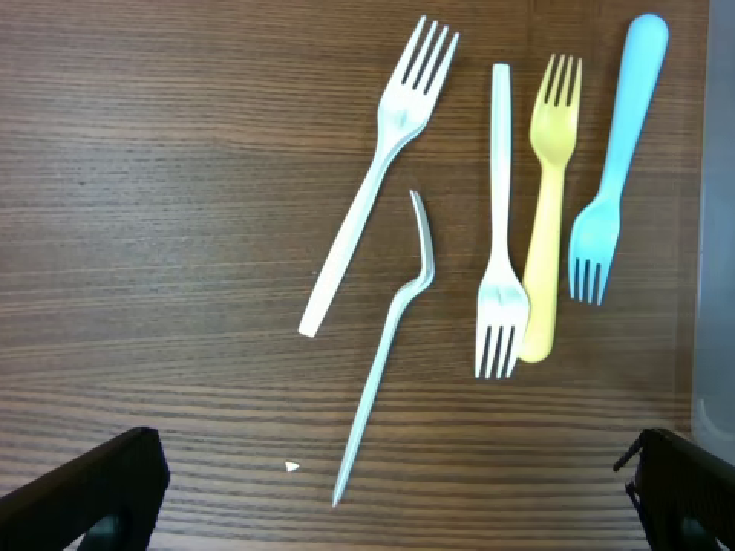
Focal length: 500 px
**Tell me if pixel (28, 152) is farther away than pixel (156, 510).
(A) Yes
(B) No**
A

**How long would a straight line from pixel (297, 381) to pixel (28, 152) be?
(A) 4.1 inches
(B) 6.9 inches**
B

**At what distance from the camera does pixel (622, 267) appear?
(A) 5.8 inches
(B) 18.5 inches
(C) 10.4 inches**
C

